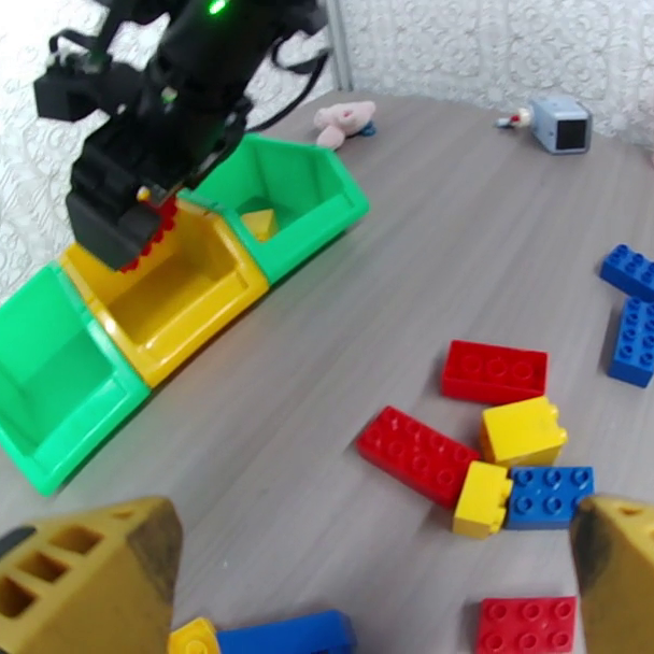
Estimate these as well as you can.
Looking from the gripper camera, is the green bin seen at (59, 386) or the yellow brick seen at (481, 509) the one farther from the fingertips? The green bin.
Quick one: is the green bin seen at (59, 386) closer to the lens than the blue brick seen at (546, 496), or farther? Farther.
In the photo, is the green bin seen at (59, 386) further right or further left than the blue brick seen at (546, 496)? Left.
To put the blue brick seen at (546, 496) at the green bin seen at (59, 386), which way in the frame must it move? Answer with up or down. Up.
